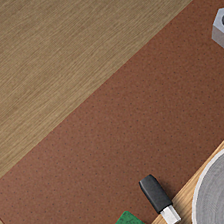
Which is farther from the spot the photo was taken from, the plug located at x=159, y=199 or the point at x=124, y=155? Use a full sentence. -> In this photo, of the plug located at x=159, y=199 and the point at x=124, y=155, the more distant one is the point at x=124, y=155.
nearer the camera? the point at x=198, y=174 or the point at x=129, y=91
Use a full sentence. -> Comparing how far the point at x=198, y=174 and the point at x=129, y=91 are from the camera, the nearer is the point at x=198, y=174.
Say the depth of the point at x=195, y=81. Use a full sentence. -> Measured from the camera, the point at x=195, y=81 is 293 millimeters away.
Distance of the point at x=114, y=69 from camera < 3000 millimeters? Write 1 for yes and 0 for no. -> 1
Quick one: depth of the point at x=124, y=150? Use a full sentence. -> The distance between the lens and the point at x=124, y=150 is 276 millimeters.
